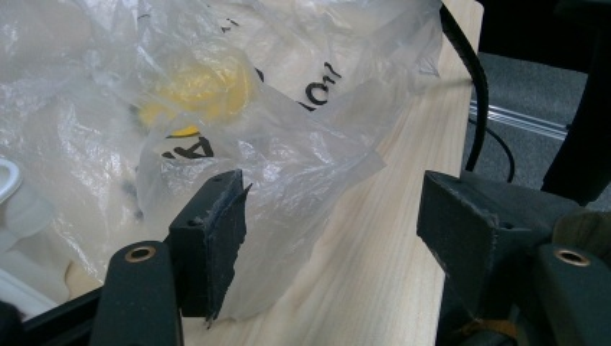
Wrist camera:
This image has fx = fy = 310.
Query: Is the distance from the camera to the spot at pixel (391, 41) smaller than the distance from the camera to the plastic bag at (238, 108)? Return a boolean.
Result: False
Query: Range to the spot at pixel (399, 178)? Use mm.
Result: 215 mm
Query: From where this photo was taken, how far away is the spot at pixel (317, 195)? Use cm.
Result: 14.8 cm
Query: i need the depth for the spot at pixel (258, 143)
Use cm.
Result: 16.1 cm
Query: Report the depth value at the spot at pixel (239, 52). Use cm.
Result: 19.4 cm
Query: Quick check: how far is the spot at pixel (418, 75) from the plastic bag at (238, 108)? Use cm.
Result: 18.0 cm
